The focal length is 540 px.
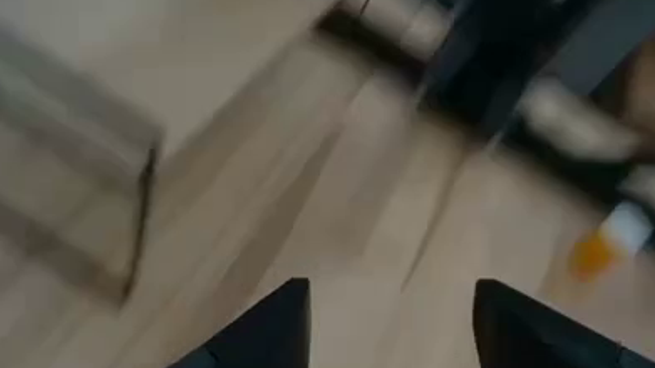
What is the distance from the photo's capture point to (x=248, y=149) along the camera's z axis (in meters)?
0.530

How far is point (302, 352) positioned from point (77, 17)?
319 mm

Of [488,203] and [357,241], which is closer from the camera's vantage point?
[357,241]

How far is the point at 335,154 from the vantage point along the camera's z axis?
0.567 metres

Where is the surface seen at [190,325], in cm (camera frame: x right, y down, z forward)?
(-10.3, 10.7, 40.8)

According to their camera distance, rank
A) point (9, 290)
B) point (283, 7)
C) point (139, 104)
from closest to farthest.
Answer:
point (139, 104), point (9, 290), point (283, 7)

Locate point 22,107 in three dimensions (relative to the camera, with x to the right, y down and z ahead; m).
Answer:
(-0.163, -0.040, 0.298)

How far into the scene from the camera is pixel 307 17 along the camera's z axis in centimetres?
43.1

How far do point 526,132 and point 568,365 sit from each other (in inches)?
25.77

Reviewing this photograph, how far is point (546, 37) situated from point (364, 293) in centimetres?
32.9

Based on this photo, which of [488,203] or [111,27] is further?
[488,203]

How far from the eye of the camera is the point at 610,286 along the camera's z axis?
599mm

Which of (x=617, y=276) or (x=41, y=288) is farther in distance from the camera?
(x=617, y=276)

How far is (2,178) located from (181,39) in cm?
18.9

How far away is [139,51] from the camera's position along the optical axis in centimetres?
34.5

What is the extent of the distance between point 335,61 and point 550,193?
0.308 meters

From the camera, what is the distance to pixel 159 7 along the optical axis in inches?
14.76

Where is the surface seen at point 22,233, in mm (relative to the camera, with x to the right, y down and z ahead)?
(-225, 37, 406)

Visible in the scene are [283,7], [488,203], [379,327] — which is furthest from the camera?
[488,203]

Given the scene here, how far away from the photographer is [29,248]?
401 mm

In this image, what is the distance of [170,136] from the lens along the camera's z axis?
0.315m

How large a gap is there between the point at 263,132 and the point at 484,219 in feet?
0.840

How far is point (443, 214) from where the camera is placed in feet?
1.872
